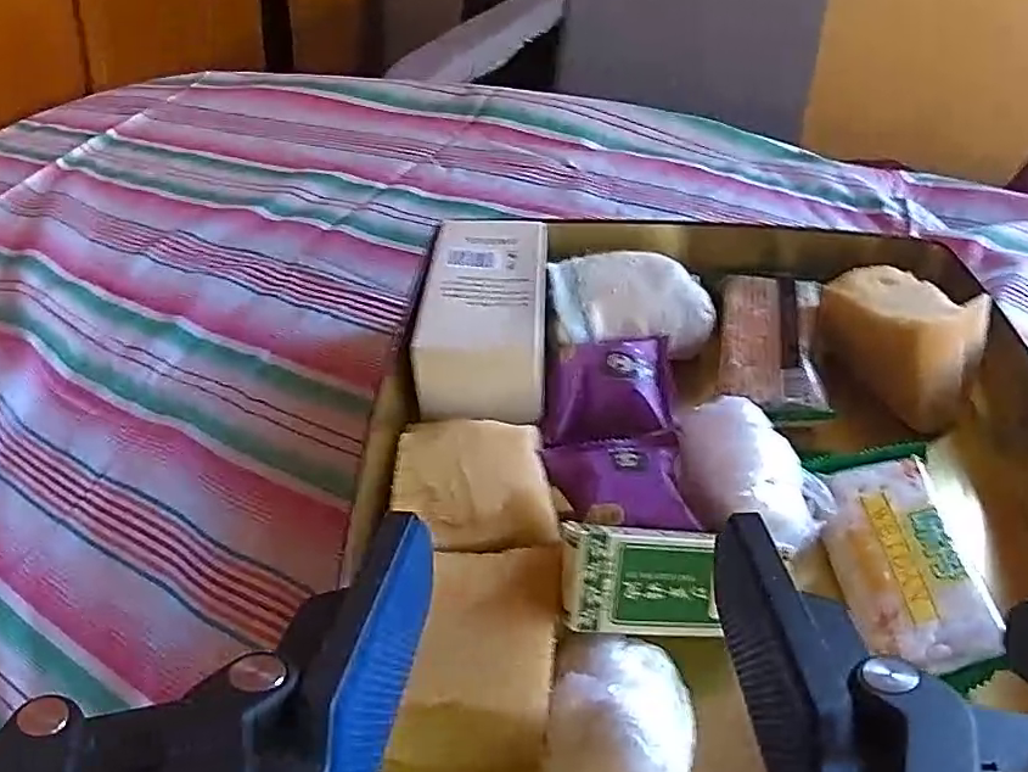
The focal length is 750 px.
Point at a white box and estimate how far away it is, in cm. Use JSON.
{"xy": [482, 307], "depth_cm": 30.9}
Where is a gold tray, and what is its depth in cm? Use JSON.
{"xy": [1023, 493], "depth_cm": 29.1}
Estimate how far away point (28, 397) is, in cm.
31.9
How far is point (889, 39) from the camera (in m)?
0.910
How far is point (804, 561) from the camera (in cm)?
26.7
